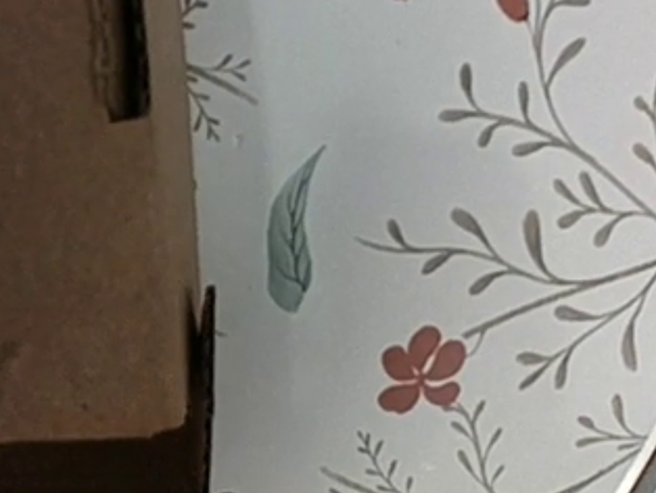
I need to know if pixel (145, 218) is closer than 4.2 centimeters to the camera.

No.

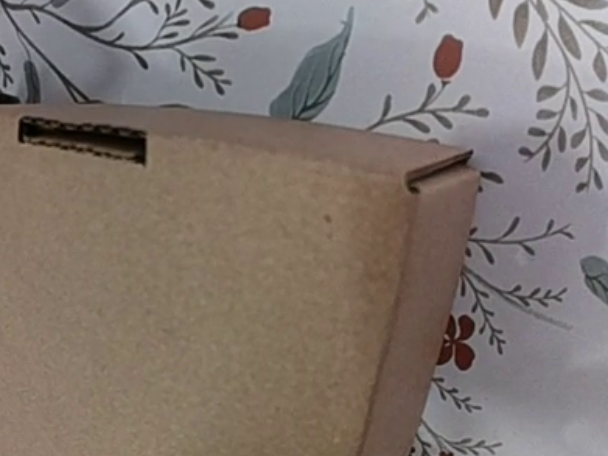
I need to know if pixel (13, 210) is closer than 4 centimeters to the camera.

No.

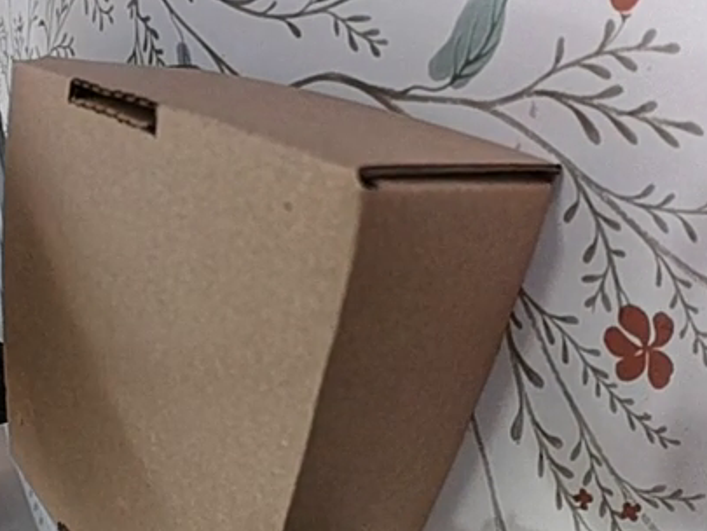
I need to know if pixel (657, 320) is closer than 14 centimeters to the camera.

Yes.

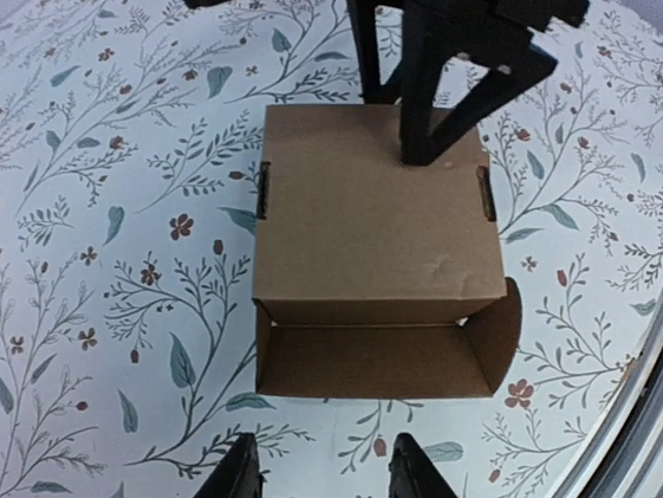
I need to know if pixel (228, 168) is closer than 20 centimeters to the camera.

No.

